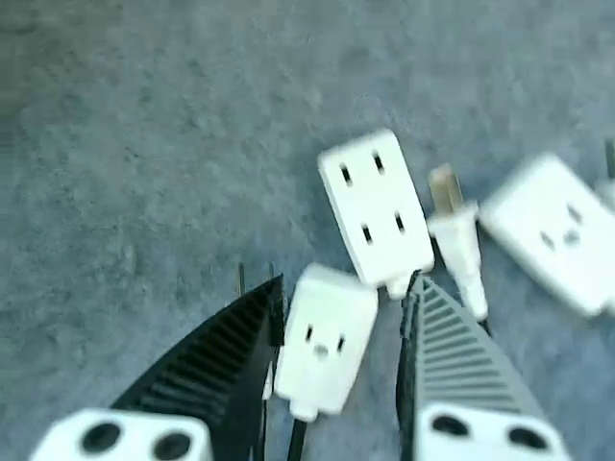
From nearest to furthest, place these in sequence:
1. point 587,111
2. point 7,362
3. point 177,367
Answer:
point 177,367 → point 587,111 → point 7,362

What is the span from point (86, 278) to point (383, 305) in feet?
0.41

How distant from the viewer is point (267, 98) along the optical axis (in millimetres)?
163

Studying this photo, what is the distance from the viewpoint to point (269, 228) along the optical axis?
17.0 cm

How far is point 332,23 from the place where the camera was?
156mm

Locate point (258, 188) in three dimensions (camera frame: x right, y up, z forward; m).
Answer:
(-0.019, 0.016, 0.169)

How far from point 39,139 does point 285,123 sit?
0.10m

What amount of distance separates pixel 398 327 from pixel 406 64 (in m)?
0.10

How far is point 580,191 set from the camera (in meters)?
0.13

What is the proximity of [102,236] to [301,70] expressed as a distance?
0.11m

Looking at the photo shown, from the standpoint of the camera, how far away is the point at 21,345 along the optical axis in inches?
7.65

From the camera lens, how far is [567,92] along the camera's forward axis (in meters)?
0.15

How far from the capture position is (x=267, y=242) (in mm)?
171

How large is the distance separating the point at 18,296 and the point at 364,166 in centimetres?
16.1

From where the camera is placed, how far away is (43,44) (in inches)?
6.83

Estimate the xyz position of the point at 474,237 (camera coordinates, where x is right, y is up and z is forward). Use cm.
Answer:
(5.4, -0.2, 14.0)

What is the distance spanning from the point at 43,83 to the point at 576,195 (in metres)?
0.20

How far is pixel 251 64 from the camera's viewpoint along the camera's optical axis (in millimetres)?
163

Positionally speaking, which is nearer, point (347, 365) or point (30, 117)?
point (347, 365)

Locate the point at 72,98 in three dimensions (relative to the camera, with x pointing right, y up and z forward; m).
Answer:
(-0.094, 0.053, 0.175)

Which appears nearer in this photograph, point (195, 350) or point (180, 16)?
point (195, 350)

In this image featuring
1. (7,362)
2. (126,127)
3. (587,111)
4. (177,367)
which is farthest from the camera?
(7,362)

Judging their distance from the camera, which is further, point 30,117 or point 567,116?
point 30,117
